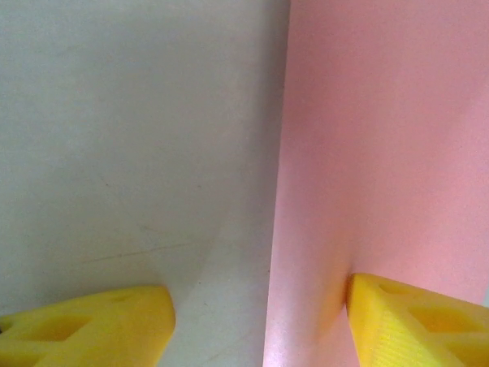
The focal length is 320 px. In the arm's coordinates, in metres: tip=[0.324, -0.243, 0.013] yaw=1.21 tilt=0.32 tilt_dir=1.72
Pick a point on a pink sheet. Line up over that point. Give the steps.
Pink sheet: at (390, 188)
Going straight down, the gripper lands at: (248, 290)
Offset right in the image ≈ 0.043 m
Offset up in the image ≈ 0.028 m
Image right, in the arm's axes = (cos(yaw), sin(yaw)) = (cos(1.21), sin(1.21)) = (0.353, 0.936)
Image up, in the arm's axes = (-sin(yaw), cos(yaw)) = (-0.936, 0.353)
Move = offset right · image right + offset up · image up = 0.043 · (0.353, 0.936) + 0.028 · (-0.936, 0.353) = (-0.011, 0.050) m
New position = tip + move = (0.324, -0.243) + (-0.011, 0.050) = (0.313, -0.193) m
Distance to move = √((-0.011)² + 0.050²) = 0.051 m
Lined up already (within 0.02 m)? 0.051 ≥ 0.02, so no
